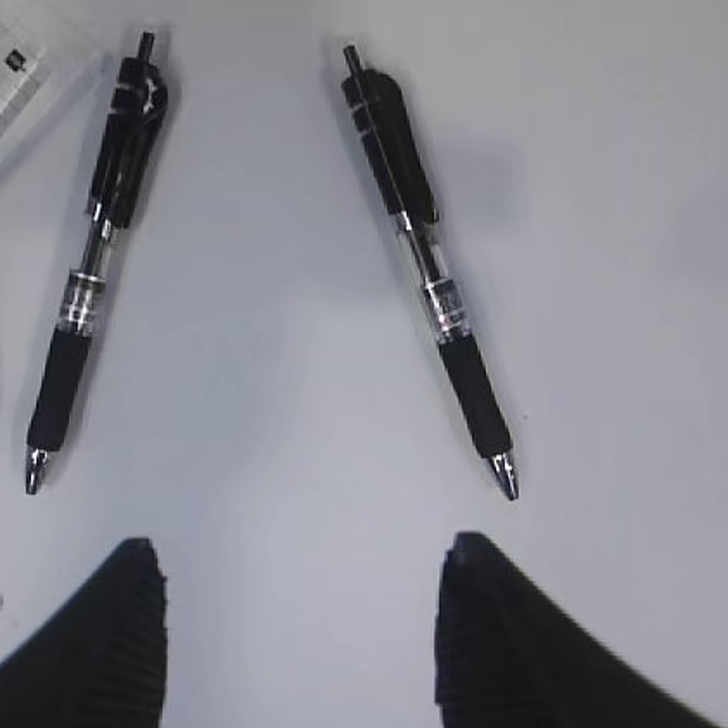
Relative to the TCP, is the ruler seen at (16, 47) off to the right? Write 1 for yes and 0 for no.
0

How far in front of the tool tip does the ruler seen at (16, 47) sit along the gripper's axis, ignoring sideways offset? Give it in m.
Close to 0.170 m.

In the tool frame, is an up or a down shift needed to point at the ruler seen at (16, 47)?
It's up.

